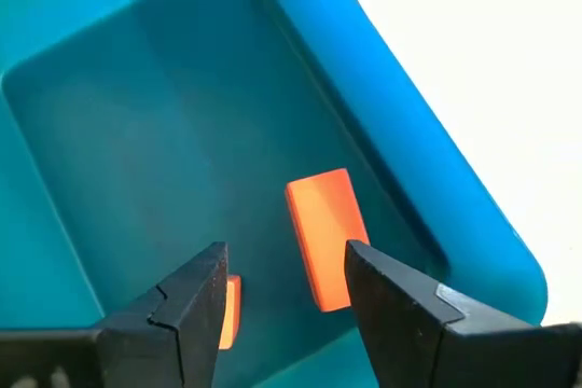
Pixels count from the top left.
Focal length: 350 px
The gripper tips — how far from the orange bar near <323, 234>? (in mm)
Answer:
51 mm
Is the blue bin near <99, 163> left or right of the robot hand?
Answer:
Left
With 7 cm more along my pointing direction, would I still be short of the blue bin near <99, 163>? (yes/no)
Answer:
Yes
